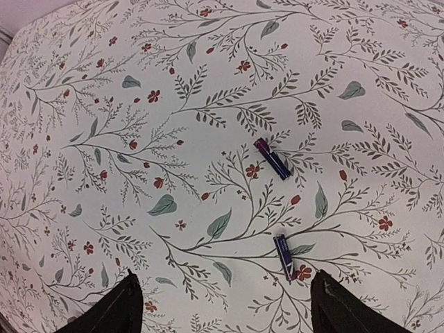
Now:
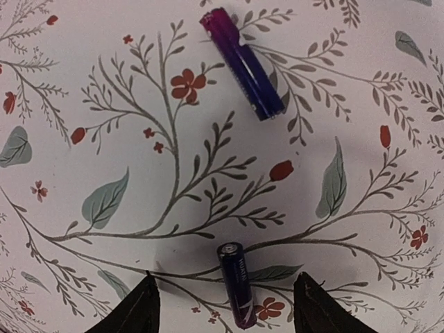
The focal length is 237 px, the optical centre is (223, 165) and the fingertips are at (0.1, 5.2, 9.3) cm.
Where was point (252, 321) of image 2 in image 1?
[294, 276]
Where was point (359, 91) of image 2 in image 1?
[324, 158]
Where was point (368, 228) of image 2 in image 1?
[346, 221]
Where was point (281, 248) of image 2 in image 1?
[302, 235]
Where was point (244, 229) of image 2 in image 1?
[284, 228]
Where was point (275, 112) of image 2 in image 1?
[287, 176]
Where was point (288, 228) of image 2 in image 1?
[303, 225]
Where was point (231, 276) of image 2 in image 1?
[280, 247]
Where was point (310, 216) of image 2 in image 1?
[313, 218]
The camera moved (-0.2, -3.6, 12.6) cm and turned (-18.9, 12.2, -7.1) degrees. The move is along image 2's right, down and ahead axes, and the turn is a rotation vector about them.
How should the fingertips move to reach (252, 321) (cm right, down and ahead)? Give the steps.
In image 1: (294, 276)
Lens distortion: significant, but it mostly cancels in the depth
With the camera's turn undone = (294, 276) rotated by (18.9, -12.2, 7.1) degrees = (230, 192)
Parallax in y = 192 - 321 = -129 px
Pixels from centre = 192 - 165 = 27 px
Depth = (focal length * move down - pixels from centre * move ahead) / parallax = (237 * (-3.6) - 27 * 12.6) / (-129) = (-853.2 - 340.2) / (-129) = -1193.4 / (-129) = 9.3 cm
Right of the camera: about 1.3 cm
Down from the camera: about 7.3 cm
Offset = (right, down, depth) - fingertips = (1.3, 7.3, 9.3) - (0.1, 5.2, 9.3) = (1.2, 2.1, 0.0) cm
Between the fingers? maybe
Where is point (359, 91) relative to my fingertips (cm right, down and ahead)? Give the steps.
In image 1: (324, 158)
Lens distortion: too large to triangulate
Depth: about 8.3 cm
Right of the camera: about 5.6 cm
Down from the camera: about -3.0 cm
Offset = (right, down, depth) - fingertips = (5.6, -3.0, 8.3) - (0.1, 5.2, 9.3) = (5.5, -8.2, -1.0) cm
Between the fingers? no
